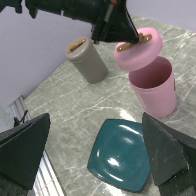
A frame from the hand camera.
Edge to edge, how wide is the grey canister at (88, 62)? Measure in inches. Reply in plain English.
The physical width of the grey canister at (88, 62) comes out to 3.9 inches.
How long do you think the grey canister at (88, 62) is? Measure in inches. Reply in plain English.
The actual length of the grey canister at (88, 62) is close to 7.3 inches.
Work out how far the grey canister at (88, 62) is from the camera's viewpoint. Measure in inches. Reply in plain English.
In this image, the depth of the grey canister at (88, 62) is roughly 22.8 inches.
